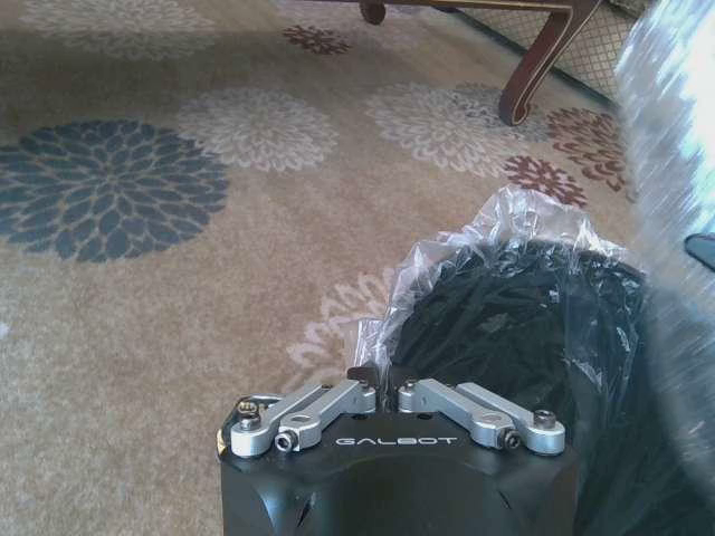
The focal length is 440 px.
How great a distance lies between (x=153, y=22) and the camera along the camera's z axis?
45.79 inches

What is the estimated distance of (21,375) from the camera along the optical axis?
48.6 cm

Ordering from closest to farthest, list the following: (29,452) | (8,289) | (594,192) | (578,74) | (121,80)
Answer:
(29,452)
(8,289)
(121,80)
(594,192)
(578,74)

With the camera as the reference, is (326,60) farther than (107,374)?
Yes

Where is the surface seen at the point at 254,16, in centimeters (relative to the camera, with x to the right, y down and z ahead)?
(-32.8, -79.9, 135.6)

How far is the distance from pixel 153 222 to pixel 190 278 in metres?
0.13

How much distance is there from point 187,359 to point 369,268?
31.5cm

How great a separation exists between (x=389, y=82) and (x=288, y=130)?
44.3 centimetres

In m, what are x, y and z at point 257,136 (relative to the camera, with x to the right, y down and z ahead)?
(-0.212, -0.284, 0.911)

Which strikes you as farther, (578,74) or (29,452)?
(578,74)

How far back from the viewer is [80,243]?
625 millimetres

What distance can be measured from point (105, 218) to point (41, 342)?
226 mm

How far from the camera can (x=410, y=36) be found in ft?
5.14

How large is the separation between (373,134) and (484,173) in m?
0.27

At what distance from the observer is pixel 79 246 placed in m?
0.62

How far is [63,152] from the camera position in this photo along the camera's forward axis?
29.28 inches

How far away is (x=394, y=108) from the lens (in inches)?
45.00

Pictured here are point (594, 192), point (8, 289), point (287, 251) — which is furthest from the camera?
point (594, 192)

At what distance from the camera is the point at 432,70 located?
138.7 cm

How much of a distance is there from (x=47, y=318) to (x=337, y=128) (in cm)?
69.6

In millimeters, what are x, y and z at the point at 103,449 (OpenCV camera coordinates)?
(-267, 183, 456)

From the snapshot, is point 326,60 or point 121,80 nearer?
point 121,80

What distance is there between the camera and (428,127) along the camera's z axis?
111.8cm
